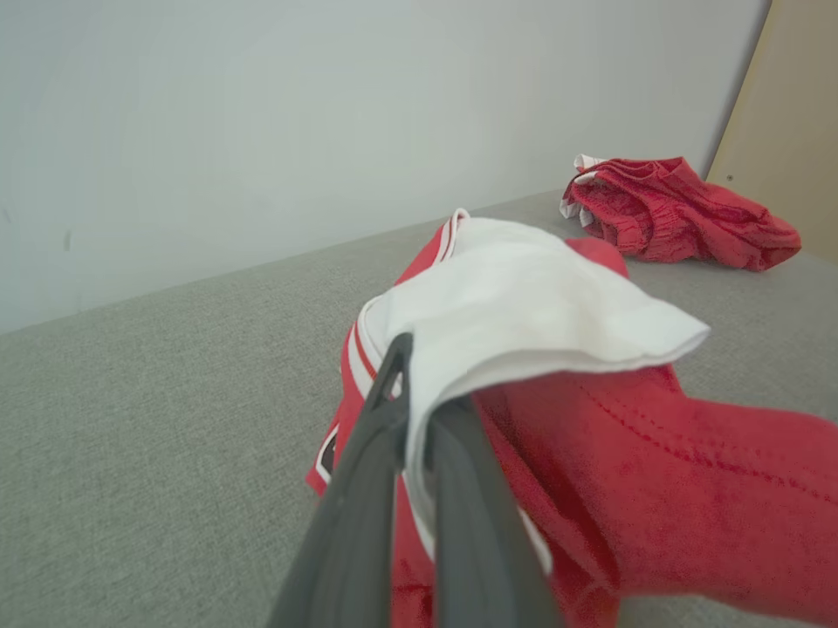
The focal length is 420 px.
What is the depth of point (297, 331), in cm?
25.8
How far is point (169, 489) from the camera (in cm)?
17.2
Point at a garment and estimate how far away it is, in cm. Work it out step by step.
Pixel: (669, 216)
Edge pixels: (676, 261), (686, 163)
Apparent size = sqrt((686 - 676)^2 + (261 - 163)^2) = 99 px
Real size ≈ 7.5 cm
Depth = focal length * real size / apparent size = 420 * 7.5 / 99 = 31.8 cm
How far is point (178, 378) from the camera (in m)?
0.223
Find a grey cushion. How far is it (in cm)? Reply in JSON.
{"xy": [83, 452], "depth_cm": 18.4}
